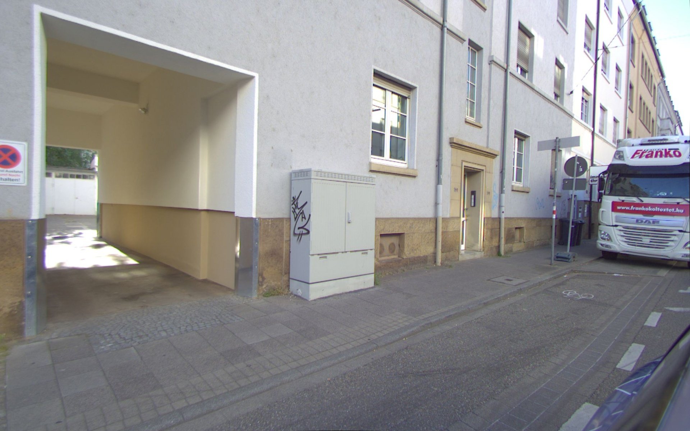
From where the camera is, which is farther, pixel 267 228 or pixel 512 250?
pixel 512 250

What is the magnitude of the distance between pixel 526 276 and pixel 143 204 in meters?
9.08

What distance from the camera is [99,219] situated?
41.5ft

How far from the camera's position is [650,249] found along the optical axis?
10.0 metres

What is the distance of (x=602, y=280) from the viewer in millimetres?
7647

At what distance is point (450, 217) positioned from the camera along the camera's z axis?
8.72m

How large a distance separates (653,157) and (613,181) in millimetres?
1738

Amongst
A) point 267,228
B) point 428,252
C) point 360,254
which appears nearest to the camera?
point 267,228

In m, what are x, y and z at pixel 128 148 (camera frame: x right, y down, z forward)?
(-5.72, -1.63, 9.66)

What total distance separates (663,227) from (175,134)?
41.5ft

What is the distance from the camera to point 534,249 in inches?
474

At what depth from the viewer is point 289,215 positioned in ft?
18.1

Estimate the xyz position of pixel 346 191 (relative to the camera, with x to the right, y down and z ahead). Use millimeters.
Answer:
(98, -305, 5565)

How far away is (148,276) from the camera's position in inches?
248

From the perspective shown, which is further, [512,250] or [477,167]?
[512,250]

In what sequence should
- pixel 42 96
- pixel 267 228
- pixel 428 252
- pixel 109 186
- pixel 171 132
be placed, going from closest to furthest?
pixel 42 96, pixel 267 228, pixel 171 132, pixel 428 252, pixel 109 186

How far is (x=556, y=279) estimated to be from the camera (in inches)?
300

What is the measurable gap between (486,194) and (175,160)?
795 centimetres

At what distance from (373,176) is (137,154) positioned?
625 centimetres

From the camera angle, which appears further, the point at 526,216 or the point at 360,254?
the point at 526,216

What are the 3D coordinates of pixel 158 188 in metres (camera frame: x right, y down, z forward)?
(-4.01, -0.49, 7.85)

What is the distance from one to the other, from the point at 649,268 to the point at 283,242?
10.1 meters

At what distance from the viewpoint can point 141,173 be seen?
879cm
